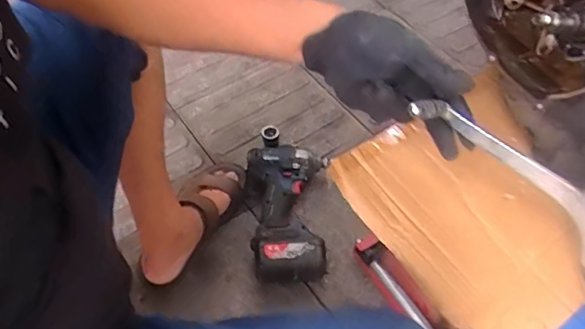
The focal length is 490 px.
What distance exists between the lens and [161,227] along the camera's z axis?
72.9cm

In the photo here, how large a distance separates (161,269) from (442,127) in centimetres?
47.5

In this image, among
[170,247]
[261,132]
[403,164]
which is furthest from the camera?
[261,132]

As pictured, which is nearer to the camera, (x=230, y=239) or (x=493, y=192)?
(x=493, y=192)

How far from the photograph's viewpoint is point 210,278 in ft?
2.71

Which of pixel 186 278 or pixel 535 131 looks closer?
pixel 535 131

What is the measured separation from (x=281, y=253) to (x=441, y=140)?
0.39m

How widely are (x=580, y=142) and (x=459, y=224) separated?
0.14 m

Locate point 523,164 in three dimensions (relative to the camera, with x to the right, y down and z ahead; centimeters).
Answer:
(20.2, 0.0, 43.2)

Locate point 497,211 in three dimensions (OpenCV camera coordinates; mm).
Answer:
(209, 48, 503)

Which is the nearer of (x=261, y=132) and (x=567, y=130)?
(x=567, y=130)

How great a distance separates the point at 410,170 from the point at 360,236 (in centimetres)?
28.9

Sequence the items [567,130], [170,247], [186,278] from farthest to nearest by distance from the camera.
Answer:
[186,278] > [170,247] > [567,130]

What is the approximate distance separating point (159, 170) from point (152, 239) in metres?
0.10

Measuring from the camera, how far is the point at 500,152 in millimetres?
437

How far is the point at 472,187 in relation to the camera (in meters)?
0.51

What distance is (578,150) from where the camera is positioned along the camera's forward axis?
46.3cm

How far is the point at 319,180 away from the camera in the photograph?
0.87m

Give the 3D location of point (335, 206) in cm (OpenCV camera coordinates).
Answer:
(7.4, 7.1, 83.9)

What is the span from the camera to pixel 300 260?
0.76m

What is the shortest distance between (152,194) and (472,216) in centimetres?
43.7

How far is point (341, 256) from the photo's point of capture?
82.8cm

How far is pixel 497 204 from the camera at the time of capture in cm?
50.1
